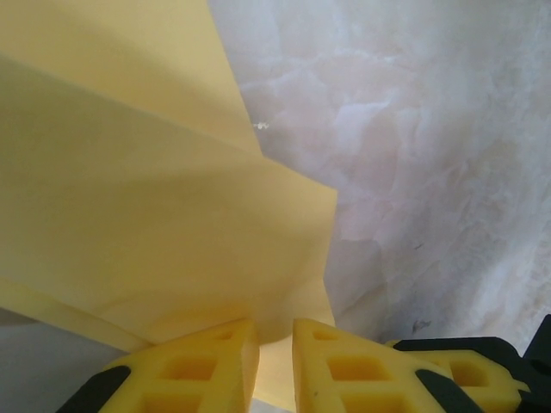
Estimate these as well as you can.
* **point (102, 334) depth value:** 0.070 m
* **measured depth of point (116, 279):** 0.067 m
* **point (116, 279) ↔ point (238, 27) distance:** 0.057 m
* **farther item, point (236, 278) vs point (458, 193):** Point (458, 193)
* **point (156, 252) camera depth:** 0.071 m
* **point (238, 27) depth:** 0.070 m
